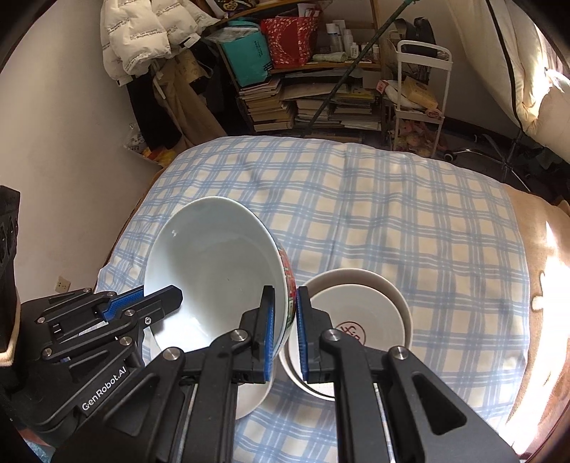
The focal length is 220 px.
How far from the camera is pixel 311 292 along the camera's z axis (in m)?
0.220

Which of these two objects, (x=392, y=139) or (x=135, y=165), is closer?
(x=392, y=139)

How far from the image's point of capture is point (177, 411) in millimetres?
47

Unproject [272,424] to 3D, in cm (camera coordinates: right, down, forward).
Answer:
(-1.4, 23.4, 20.0)

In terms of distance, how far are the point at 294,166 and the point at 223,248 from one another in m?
0.289

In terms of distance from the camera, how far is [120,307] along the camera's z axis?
0.114 metres

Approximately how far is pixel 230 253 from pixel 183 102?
42.39 inches

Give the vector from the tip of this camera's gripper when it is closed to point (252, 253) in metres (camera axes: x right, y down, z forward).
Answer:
(-0.022, -0.026, 0.011)

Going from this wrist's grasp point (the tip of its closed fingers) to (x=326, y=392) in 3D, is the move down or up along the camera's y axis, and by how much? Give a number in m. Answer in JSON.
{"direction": "down", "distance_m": 0.115}

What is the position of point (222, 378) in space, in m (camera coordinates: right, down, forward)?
(-0.019, 0.043, 0.055)

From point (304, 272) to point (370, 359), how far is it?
0.221 m

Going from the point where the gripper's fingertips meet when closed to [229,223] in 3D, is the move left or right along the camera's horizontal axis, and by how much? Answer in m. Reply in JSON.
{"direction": "left", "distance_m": 0.035}

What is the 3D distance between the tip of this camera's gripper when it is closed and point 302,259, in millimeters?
169

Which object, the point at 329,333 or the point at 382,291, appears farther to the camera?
the point at 382,291

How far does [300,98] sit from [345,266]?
90.5 centimetres

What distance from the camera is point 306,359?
0.230 feet

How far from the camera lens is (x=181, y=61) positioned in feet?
2.324

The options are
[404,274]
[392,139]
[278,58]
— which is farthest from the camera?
[392,139]

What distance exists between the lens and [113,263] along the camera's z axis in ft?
1.368

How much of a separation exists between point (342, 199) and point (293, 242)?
0.353ft

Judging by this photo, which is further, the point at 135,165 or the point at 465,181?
the point at 135,165

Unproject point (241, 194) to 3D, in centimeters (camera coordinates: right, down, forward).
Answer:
(-8.0, -7.8, 39.7)

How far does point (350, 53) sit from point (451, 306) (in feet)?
3.198

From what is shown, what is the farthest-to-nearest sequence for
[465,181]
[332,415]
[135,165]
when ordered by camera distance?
1. [135,165]
2. [465,181]
3. [332,415]

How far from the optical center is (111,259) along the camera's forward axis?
17.00 inches

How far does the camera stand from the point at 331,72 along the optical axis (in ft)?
2.421

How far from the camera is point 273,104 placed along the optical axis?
0.911 metres
